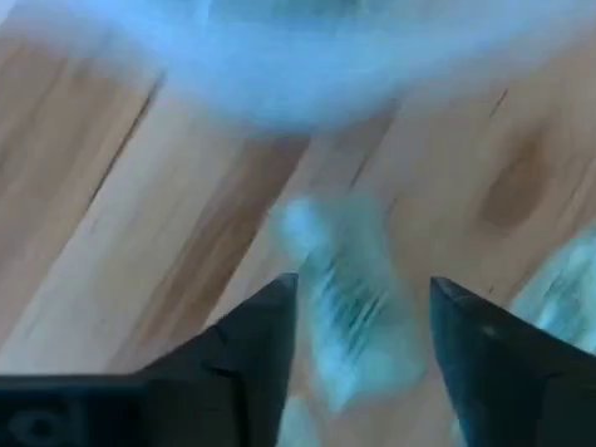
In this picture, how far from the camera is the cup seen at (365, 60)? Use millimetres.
124 mm

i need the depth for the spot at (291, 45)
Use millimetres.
122 mm

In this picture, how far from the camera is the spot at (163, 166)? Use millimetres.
119 mm

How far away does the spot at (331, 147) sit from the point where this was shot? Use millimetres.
123 mm

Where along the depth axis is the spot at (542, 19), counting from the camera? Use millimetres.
129 mm

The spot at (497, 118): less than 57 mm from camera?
nope

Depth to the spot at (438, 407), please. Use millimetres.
124 mm

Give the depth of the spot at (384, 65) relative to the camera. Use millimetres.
124 mm

